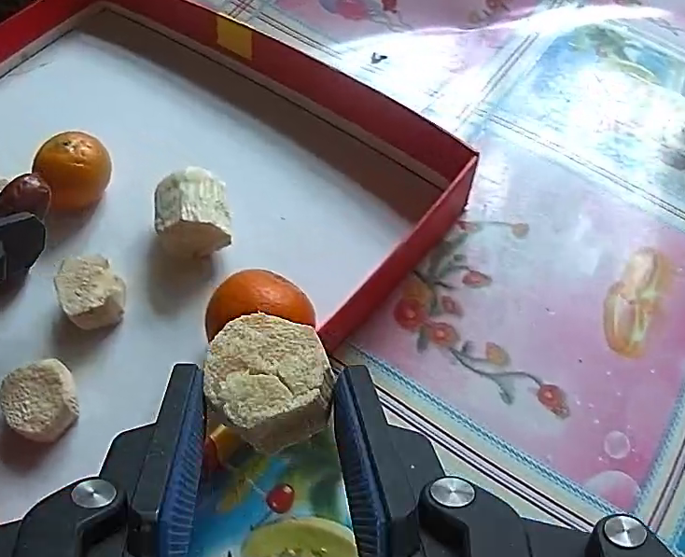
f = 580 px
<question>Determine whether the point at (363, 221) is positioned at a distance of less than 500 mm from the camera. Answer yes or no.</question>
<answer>yes</answer>
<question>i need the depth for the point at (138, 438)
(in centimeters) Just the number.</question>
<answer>9.4</answer>
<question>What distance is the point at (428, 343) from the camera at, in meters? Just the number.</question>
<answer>0.199</answer>
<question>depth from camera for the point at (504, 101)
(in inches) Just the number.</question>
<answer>10.7</answer>
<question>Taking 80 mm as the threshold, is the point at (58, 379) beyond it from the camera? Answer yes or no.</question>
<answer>yes</answer>
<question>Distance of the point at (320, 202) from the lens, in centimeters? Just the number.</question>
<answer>22.7</answer>
